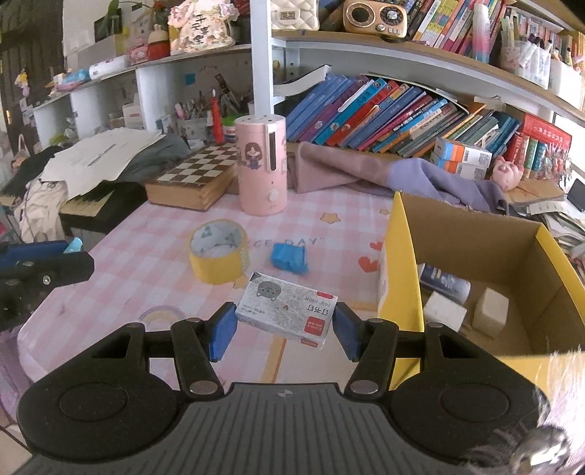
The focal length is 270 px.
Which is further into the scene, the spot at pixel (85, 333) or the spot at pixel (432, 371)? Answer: spot at pixel (85, 333)
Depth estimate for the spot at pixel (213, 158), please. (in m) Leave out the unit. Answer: 0.582
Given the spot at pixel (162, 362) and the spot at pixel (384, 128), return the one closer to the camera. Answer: spot at pixel (162, 362)
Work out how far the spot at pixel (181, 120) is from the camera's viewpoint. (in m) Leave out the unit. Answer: 0.764
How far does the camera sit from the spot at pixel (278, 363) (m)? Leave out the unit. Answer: 0.256
